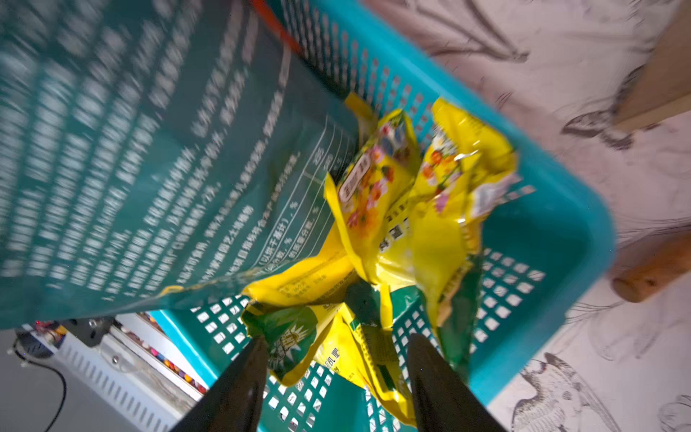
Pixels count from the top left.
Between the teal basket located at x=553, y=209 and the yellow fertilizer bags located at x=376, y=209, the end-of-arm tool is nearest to the yellow fertilizer bags.
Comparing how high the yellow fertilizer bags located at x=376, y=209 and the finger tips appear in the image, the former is higher.
